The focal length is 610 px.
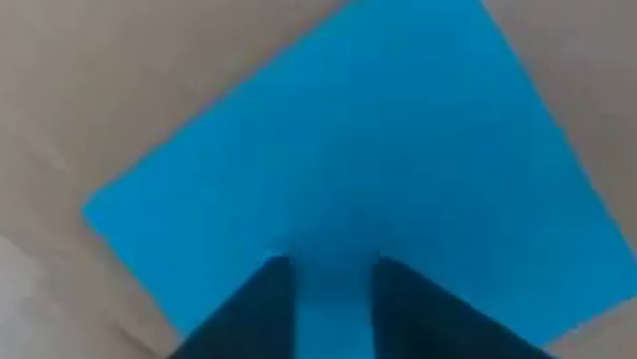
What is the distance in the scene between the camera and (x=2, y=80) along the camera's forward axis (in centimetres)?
10.1

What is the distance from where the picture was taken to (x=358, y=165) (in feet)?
0.35

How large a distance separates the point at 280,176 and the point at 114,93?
32 mm

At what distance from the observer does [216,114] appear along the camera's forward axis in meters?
0.10

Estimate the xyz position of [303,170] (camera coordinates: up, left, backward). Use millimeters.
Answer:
(1, 3, -106)

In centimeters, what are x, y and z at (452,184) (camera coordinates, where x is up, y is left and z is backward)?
(-0.1, -2.3, -10.7)

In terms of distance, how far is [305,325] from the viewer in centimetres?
11.1

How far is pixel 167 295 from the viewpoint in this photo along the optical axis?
111 mm

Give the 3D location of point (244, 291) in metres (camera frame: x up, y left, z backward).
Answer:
(-0.016, 0.010, -0.086)

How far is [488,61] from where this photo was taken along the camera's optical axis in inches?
3.99

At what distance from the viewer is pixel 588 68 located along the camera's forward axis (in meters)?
0.11

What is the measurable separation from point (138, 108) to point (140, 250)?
25mm

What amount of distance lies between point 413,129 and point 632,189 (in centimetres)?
4.3

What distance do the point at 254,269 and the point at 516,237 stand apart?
0.151ft

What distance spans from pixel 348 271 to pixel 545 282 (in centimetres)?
3.5

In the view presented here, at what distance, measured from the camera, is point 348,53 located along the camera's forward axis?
100 millimetres

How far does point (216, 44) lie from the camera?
0.333 ft
